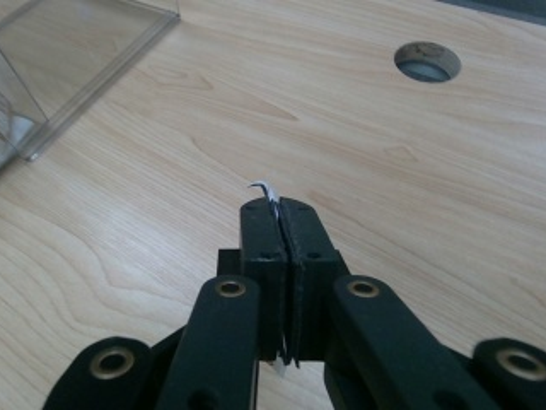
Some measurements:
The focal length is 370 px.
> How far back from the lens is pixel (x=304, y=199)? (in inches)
9.1
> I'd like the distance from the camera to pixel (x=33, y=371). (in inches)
6.9
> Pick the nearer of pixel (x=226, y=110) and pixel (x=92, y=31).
pixel (x=226, y=110)
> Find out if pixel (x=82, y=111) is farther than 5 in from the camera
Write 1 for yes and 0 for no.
1
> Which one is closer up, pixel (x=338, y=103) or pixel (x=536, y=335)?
pixel (x=536, y=335)
